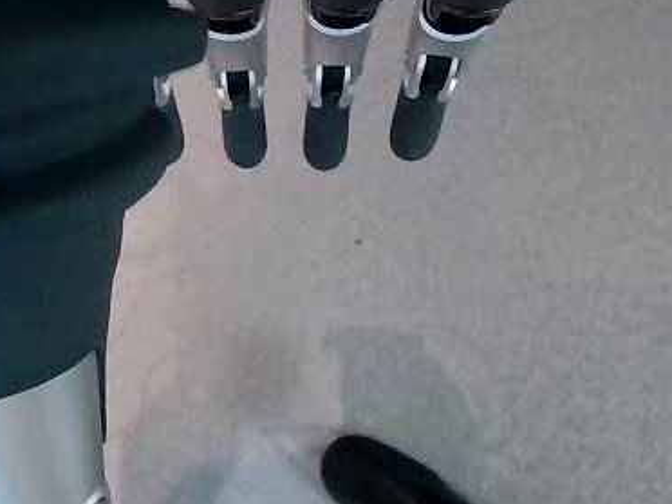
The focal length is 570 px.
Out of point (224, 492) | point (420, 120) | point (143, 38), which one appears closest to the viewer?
point (143, 38)

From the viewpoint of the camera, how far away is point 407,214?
1.889 ft

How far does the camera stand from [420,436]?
517 millimetres

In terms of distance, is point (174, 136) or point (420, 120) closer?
point (174, 136)

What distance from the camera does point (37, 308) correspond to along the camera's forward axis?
0.075 meters

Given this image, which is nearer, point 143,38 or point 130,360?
point 143,38

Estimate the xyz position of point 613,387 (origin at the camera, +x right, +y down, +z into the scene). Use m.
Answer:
(0.233, 0.116, 0.513)

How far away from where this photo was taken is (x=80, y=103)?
0.204 feet

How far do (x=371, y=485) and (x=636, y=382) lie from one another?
0.240 meters

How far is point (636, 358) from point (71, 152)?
544mm

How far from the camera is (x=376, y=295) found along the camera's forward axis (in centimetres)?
55.6

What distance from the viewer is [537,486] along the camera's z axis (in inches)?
19.49

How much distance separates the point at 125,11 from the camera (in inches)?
2.42

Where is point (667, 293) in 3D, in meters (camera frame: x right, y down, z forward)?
(0.283, 0.037, 0.531)

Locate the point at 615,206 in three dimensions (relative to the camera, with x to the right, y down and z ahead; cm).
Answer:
(25.1, -4.0, 55.7)

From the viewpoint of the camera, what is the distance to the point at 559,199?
0.564 m

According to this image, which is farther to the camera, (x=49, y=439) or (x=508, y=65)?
(x=508, y=65)

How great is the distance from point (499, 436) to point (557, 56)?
0.373 metres

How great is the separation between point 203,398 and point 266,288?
126mm

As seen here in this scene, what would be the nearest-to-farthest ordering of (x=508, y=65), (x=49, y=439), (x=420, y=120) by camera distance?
(x=49, y=439) < (x=420, y=120) < (x=508, y=65)

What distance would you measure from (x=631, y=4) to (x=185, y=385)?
0.582 m

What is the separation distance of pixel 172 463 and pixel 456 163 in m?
0.406

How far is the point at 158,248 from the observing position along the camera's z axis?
59.4 centimetres
